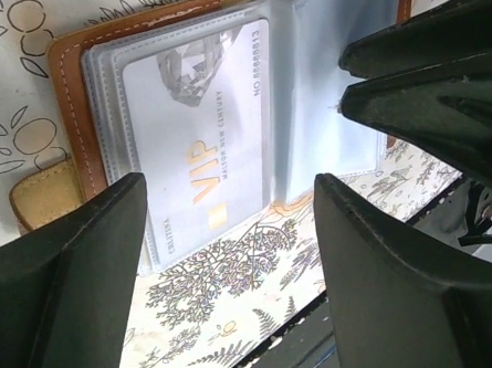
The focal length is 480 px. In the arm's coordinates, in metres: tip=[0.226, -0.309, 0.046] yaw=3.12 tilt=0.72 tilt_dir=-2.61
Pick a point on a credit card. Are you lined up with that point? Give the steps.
Credit card: at (194, 128)
Going straight down, the gripper lands at: (196, 147)
Offset right in the image: about 0.000 m
Offset up in the image: about 0.007 m
Image right, in the arm's axes = (cos(yaw), sin(yaw)) = (cos(3.12), sin(3.12)) = (-1.000, 0.022)
Image up, in the arm's axes = (-sin(yaw), cos(yaw)) = (-0.022, -1.000)
Move = offset right * image right + offset up * image up = 0.000 * (-1.000, 0.022) + 0.007 * (-0.022, -1.000) = (0.000, -0.007) m
New position = tip + move = (0.226, -0.309) + (0.000, -0.007) = (0.226, -0.316) m
Distance to move = sqrt(0.000^2 + (-0.007)^2) = 0.007 m
Lined up (within 0.02 m)? 0.007 < 0.02, so yes
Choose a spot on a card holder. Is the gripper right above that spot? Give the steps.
Card holder: at (63, 72)
Going straight down, the gripper lands at: (196, 147)
Offset right in the image: about -0.038 m
Offset up in the image: about 0.036 m
Image right, in the arm's axes = (cos(yaw), sin(yaw)) = (cos(3.12), sin(3.12)) = (-1.000, 0.022)
Image up, in the arm's axes = (-sin(yaw), cos(yaw)) = (-0.022, -1.000)
Move = offset right * image right + offset up * image up = -0.038 * (-1.000, 0.022) + 0.036 * (-0.022, -1.000) = (0.037, -0.037) m
New position = tip + move = (0.226, -0.309) + (0.037, -0.037) = (0.263, -0.346) m
Distance to move = sqrt(0.037^2 + (-0.037)^2) = 0.052 m
Lined up (within 0.02 m)? 0.052 >= 0.02, so no
